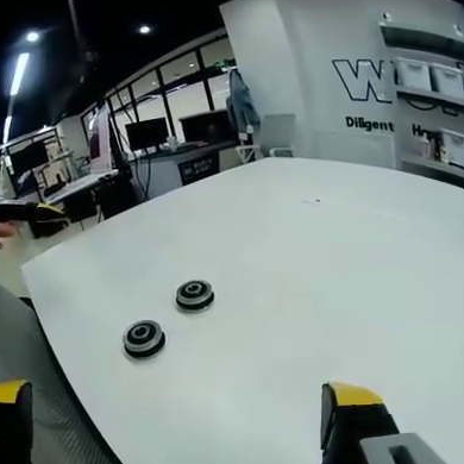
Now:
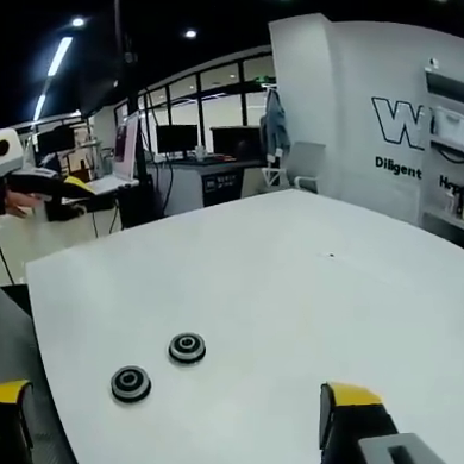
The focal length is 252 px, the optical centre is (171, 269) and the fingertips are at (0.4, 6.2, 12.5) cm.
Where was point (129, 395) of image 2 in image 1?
[143, 348]
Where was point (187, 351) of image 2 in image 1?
[194, 296]
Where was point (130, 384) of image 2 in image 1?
[142, 337]
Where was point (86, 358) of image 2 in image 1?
[92, 327]
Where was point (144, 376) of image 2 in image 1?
[156, 327]
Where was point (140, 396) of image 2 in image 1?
[155, 349]
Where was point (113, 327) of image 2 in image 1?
[116, 294]
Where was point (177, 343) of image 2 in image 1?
[184, 290]
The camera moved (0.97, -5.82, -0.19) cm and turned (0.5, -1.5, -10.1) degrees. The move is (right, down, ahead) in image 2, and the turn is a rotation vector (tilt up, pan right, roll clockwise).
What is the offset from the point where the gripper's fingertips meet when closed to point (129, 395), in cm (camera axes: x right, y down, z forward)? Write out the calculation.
Same point in image 1: (143, 348)
Lens distortion: too large to triangulate
Estimated depth ≈ 23.4 cm
Right of the camera ≈ -4.3 cm
Down from the camera ≈ 13.0 cm
From the fingertips = (right, down, depth) - fingertips = (-4.3, 13.0, 23.4) - (0.4, 6.2, 12.5) = (-4.7, 6.8, 10.9) cm
Between the fingers? no
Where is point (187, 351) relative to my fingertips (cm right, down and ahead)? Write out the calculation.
Same point in image 1: (194, 296)
Lens distortion: too large to triangulate
Estimated depth ≈ 28.1 cm
Right of the camera ≈ 1.9 cm
Down from the camera ≈ 9.5 cm
From the fingertips = (right, down, depth) - fingertips = (1.9, 9.5, 28.1) - (0.4, 6.2, 12.5) = (1.5, 3.3, 15.6) cm
Between the fingers? no
